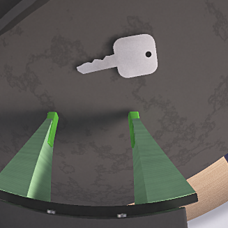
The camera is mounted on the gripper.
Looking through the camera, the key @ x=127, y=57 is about 8.4 cm away.
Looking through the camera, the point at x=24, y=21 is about 6.9 cm away.
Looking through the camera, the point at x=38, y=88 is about 9.7 cm away.
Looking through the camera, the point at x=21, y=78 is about 9.1 cm away.
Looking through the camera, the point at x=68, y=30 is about 7.6 cm away.
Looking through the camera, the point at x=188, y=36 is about 7.8 cm away.
